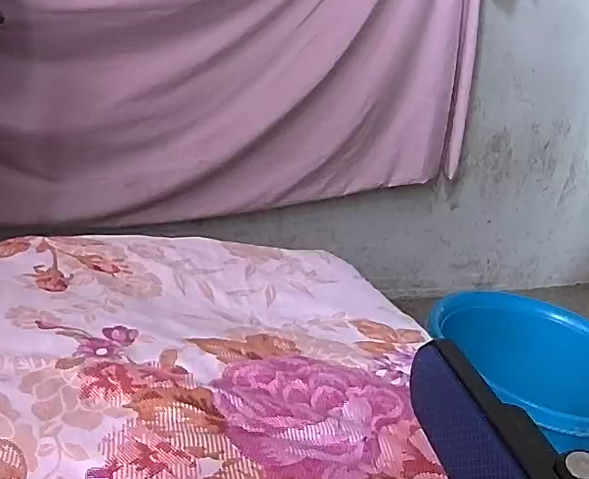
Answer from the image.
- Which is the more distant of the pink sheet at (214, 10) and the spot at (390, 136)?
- the spot at (390, 136)
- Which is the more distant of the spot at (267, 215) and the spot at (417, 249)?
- the spot at (417, 249)
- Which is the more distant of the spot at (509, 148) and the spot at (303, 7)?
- the spot at (509, 148)
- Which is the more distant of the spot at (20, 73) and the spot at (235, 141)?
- the spot at (235, 141)
